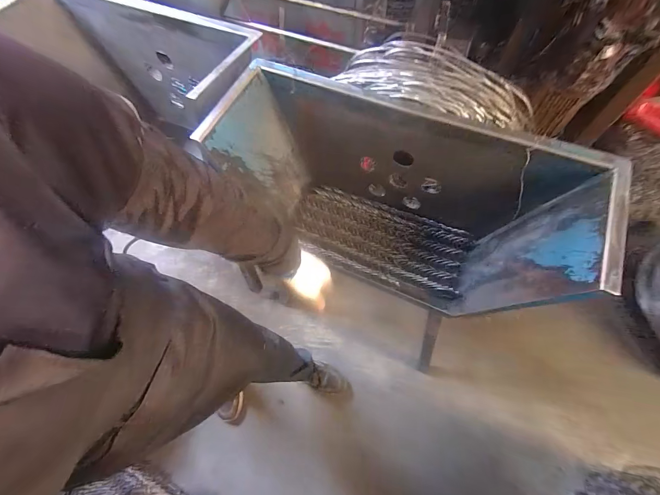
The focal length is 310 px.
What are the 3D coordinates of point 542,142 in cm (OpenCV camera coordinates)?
(37.5, -18.6, 54.3)

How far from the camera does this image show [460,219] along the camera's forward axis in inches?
32.73

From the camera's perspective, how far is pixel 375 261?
0.833 meters

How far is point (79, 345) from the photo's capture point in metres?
0.210

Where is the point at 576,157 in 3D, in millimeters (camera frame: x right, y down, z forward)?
(423, -155, 529)

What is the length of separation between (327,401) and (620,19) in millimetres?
1343

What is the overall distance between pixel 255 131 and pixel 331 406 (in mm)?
1015

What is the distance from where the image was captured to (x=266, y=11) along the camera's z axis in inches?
48.32

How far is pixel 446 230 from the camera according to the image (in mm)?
855

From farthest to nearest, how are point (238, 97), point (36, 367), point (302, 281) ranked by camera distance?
1. point (238, 97)
2. point (302, 281)
3. point (36, 367)

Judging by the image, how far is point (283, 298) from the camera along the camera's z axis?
1359 mm

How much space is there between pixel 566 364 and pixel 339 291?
89.0 centimetres

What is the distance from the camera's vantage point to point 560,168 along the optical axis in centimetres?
56.5

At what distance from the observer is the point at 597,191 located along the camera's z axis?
1.727 feet

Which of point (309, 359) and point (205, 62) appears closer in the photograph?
point (205, 62)

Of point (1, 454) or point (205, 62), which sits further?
point (205, 62)

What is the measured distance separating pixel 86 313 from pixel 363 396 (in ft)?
3.734

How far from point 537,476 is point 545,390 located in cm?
28.3

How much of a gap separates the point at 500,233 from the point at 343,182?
0.424 m

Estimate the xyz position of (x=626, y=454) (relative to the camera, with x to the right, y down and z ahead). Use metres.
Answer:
(0.989, 0.691, 1.028)

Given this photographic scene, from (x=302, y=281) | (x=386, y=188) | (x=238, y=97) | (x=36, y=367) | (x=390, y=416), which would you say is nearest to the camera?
(x=36, y=367)

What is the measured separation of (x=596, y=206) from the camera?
51.4cm

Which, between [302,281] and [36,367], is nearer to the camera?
[36,367]
